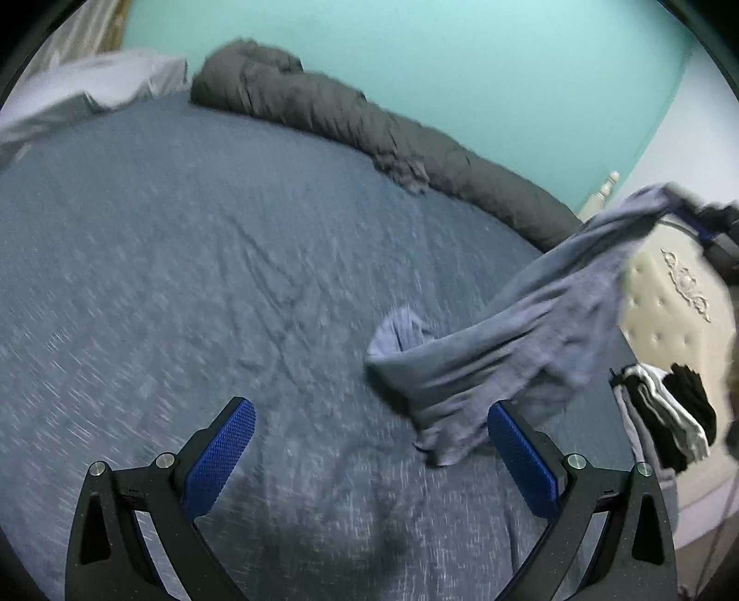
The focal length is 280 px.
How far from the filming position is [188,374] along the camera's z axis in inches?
8.01

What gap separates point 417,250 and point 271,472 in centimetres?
43.3

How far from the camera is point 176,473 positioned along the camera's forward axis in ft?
0.185

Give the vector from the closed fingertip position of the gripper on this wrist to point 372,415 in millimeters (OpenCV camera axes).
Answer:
(3, 66, 136)

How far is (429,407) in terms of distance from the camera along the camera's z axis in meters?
0.252

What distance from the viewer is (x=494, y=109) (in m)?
0.895

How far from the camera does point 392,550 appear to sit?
176 mm

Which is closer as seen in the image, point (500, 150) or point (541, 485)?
point (541, 485)

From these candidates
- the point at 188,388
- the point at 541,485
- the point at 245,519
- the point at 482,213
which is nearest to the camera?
the point at 541,485

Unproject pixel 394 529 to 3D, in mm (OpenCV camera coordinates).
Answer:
(21, 186, 191)

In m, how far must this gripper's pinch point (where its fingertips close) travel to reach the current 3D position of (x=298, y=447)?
0.129

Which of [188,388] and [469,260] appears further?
[469,260]

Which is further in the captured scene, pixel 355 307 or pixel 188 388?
pixel 355 307

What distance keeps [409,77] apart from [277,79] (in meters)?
0.562

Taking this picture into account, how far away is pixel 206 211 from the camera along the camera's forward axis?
32.9cm

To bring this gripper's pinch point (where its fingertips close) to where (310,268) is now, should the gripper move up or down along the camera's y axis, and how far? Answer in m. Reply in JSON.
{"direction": "up", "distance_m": 0.090}

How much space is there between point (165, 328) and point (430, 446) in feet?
0.922

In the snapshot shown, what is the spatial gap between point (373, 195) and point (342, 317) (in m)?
0.376

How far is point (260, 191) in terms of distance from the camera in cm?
41.4

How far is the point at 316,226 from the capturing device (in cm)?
41.7

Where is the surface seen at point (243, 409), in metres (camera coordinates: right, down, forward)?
(-0.050, 0.038, 0.100)

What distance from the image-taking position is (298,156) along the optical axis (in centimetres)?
57.5

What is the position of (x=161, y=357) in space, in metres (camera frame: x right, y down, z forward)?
(-0.182, 0.039, 0.196)

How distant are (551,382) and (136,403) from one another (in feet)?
1.088

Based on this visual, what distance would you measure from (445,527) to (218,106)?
3.423 feet

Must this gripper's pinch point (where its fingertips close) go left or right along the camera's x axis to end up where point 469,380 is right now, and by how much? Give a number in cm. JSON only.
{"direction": "right", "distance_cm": 8.2}

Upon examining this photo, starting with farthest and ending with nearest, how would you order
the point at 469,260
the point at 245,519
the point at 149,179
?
the point at 469,260 → the point at 149,179 → the point at 245,519
